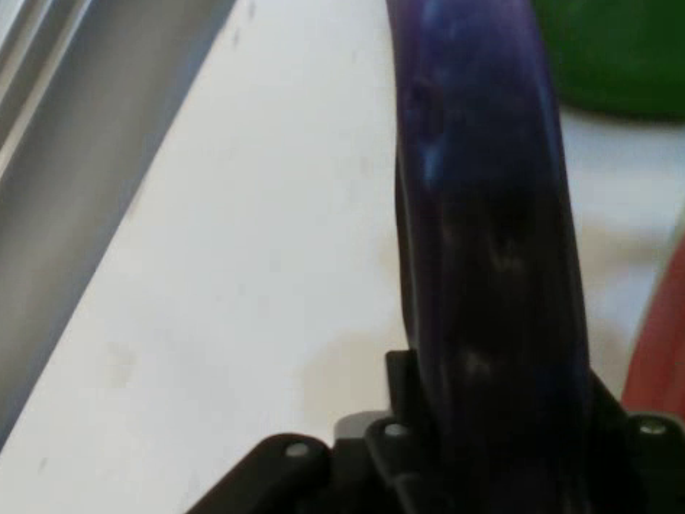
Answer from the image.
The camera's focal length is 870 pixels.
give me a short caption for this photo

gripper holding a dark purple eggplant

Length of the straight line joining the surface at (299,10) and the eggplant near (485,264)?

approximately 30.1 centimeters

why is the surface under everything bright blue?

it's not blue, the surface is white.

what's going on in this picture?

a black robot gripper is up close to a long, shiny dark purple object that looks like an eggplant, over a white surface with bits of green and red at the right edge.

Measure the surface at (655,283) to the surface at (504,291), straight line.

approximately 23.1 centimeters

Distance, the surface at (241,300) to the surface at (296,93)?

approximately 10.4 centimeters

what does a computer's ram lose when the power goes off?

the data stored in it

Which has the lower depth value, the surface at (296,93) or the eggplant near (485,264)?

the eggplant near (485,264)

